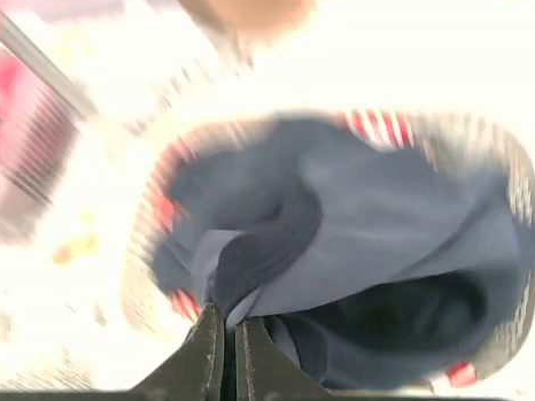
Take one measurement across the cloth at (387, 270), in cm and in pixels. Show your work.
Actual span ≈ 27.7 cm
Endpoints: (184, 214), (514, 306)
Span in pixels = √((514 - 184)² + (306 - 214)²) = 343 px
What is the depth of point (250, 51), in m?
0.58
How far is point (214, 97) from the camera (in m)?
0.57
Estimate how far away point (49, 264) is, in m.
0.58
